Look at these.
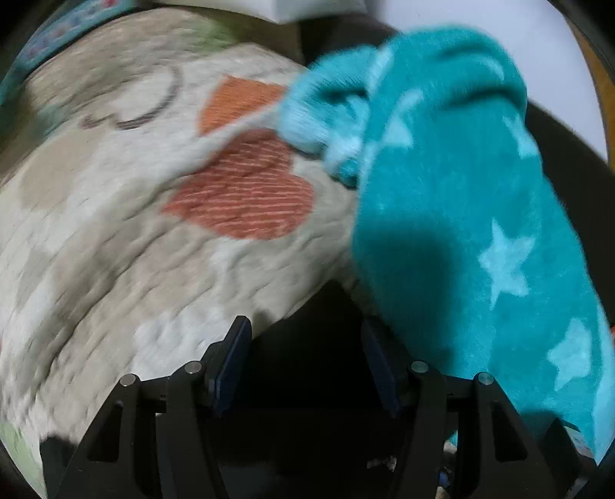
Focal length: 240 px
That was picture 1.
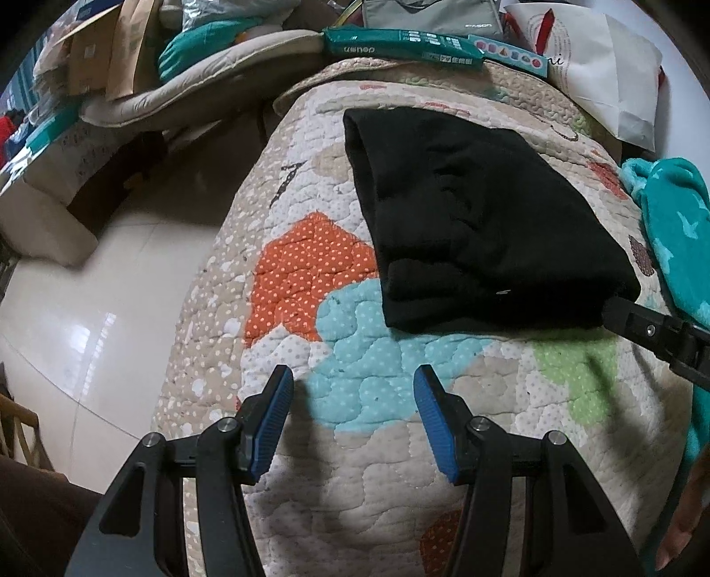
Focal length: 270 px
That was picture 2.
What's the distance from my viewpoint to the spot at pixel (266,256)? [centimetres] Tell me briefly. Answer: Close to 17.7 centimeters.
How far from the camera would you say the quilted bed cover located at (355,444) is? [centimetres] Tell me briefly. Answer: I'd say 11.3 centimeters.
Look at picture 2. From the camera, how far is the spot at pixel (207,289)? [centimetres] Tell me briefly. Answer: About 18.5 centimeters.
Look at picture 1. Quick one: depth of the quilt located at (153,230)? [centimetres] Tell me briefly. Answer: Depth: 11.9 centimeters.
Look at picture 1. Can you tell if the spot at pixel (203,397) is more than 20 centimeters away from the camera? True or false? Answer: false
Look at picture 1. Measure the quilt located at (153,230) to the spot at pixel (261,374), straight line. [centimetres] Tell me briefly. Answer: Around 10.7 centimeters, point to point.
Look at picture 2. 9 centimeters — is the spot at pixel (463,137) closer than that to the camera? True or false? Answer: false
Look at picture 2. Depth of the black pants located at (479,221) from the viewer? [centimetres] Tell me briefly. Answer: Maybe 12.2 centimeters.
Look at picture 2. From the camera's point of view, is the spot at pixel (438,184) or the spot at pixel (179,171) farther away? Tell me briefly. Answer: The spot at pixel (179,171) is the more distant one.
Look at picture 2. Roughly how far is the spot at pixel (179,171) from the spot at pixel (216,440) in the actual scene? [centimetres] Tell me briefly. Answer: Somewhere around 118.5 centimeters.
